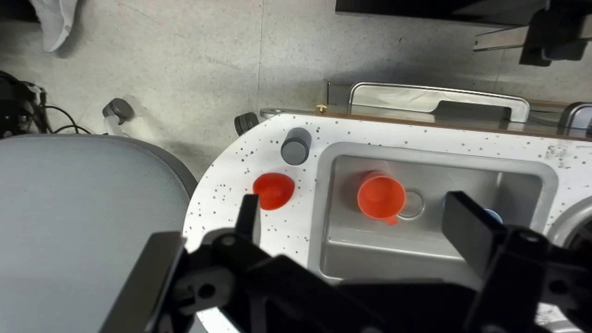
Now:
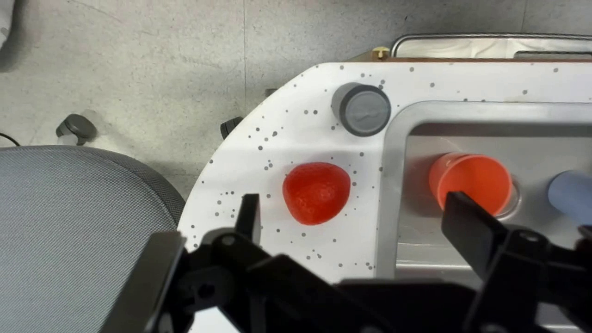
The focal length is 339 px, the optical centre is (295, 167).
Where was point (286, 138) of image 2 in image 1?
[258, 156]
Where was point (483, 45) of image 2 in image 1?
[416, 94]
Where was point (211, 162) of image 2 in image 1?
[212, 165]
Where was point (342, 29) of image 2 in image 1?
[344, 45]
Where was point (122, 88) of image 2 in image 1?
[157, 79]
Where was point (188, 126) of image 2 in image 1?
[208, 115]
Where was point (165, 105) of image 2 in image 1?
[191, 96]
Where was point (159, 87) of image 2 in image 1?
[187, 81]
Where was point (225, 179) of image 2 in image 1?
[220, 177]
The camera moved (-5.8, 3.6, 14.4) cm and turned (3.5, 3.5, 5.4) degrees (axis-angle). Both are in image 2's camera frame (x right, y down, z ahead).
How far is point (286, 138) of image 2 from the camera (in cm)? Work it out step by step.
Same point in image 1: (258, 156)
Lens distortion: small
With the camera's turn undone = (258, 156) rotated by (-3.5, -3.5, -5.4) degrees = (237, 181)
Disparity in x = 237 - 286 = -49 px
Pixels from centre = 237 - 295 = -58 px
Depth = (focal length × move right - pixels from centre × move ahead) / disparity = (339 × (-5.8) - (-58) × 14.4) / (-49) = (-1966.2 - (-835.2)) / (-49) = -1131 / (-49) = 23.1 cm
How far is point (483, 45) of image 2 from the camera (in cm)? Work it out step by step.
Same point in image 1: (416, 94)
Lens distortion: small
With the camera's turn undone = (416, 94) rotated by (-3.5, -3.5, -5.4) degrees = (386, 107)
Disparity in x = 386 - 483 = -97 px
Pixels from centre = 386 - 295 = 91 px
Depth = (focal length × move right - pixels from centre × move ahead) / disparity = (339 × (-5.8) - 91 × 14.4) / (-97) = (-1966.2 - 1310.4) / (-97) = -3276.6 / (-97) = 33.8 cm
